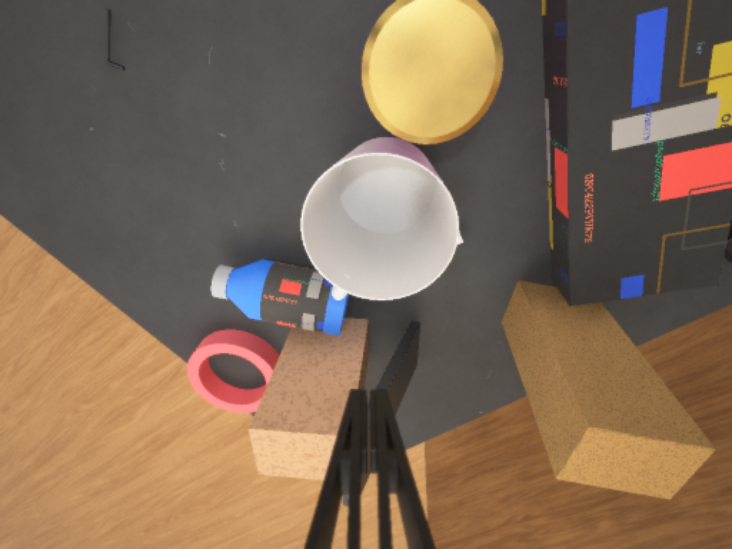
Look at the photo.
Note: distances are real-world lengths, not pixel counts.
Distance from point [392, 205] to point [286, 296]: 12.0 cm
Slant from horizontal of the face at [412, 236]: 85°
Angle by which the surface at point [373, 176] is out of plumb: 90°
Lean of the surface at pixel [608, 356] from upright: 0°
